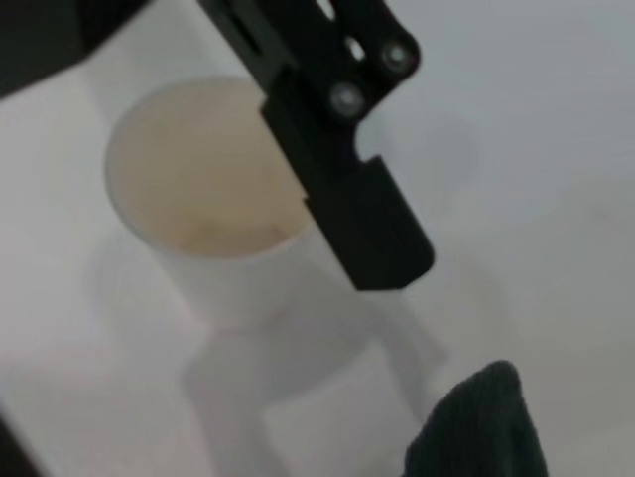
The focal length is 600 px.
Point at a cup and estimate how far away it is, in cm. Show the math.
Pixel: (180, 138)
Edges: (161, 89), (262, 324)
Size in the image = sqrt((262 - 161)^2 + (324 - 89)^2) = 256 px
Physical size ≈ 10.3 cm
Distance from the camera = focal length * physical size / size in the image = 600 * 10.3 / 256 = 24.1 cm
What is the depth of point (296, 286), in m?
0.265
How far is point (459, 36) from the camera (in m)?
0.356
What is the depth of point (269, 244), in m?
0.280
